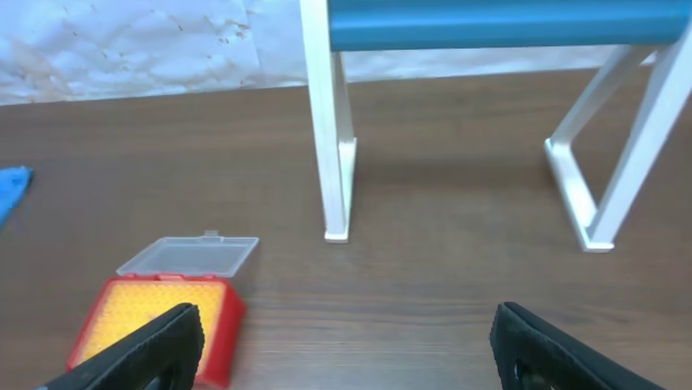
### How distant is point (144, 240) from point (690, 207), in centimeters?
~65.2 cm

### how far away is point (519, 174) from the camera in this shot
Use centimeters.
Roughly 46.8 cm.

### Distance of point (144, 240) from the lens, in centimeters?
Depth: 44.8 cm.

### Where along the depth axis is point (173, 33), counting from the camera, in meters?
Roughly 0.567 m from the viewpoint.

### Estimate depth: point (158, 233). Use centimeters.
It's about 45.2 cm away.

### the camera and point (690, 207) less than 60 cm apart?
yes

